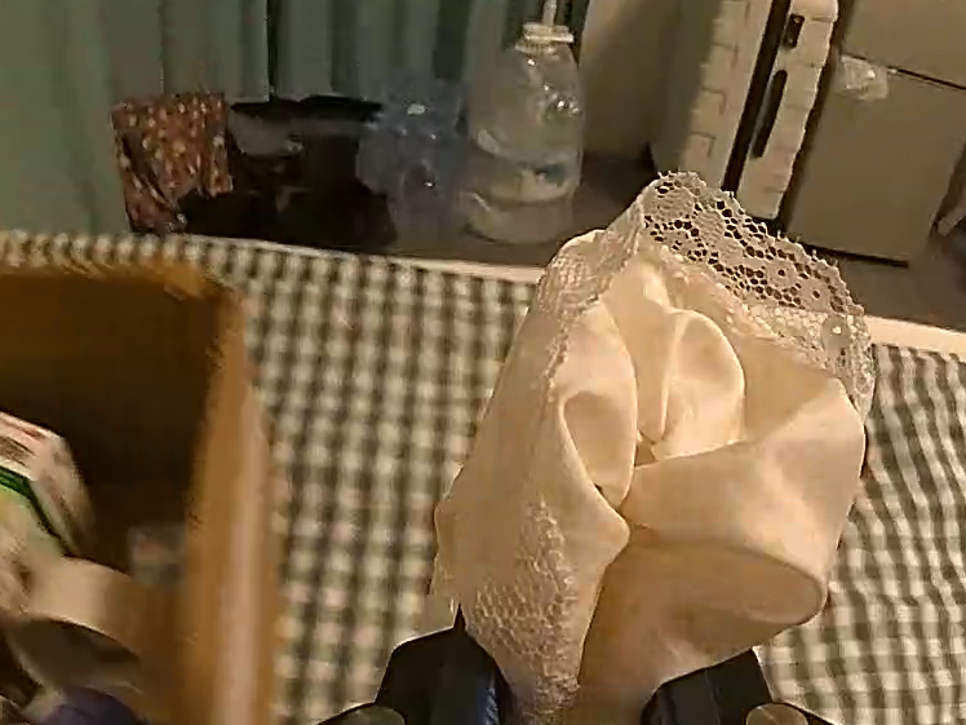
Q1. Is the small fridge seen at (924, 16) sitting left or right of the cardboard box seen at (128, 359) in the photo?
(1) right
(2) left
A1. 1

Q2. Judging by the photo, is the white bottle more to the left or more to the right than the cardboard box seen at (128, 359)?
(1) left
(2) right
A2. 2

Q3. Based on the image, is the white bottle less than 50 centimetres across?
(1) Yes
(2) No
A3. 1

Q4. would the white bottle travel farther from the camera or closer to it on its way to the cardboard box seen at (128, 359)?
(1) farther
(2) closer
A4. 2

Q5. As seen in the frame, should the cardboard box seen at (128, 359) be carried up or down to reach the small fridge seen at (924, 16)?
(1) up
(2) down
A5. 1

